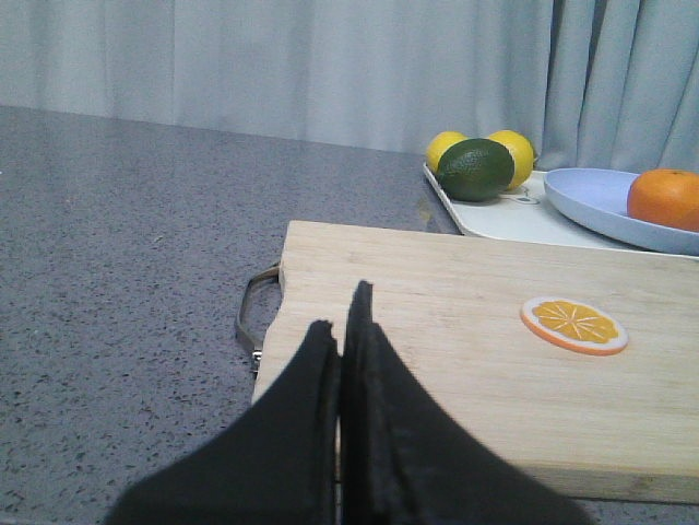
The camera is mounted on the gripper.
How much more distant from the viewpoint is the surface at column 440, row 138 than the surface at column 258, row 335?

Depth difference is 0.336m.

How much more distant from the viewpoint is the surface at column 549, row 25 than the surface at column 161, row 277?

Depth difference is 0.359m.

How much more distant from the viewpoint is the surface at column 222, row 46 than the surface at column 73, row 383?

Depth difference is 0.472m.

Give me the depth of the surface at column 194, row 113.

Close to 0.741m.

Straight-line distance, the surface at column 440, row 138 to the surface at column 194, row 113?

approx 0.344m

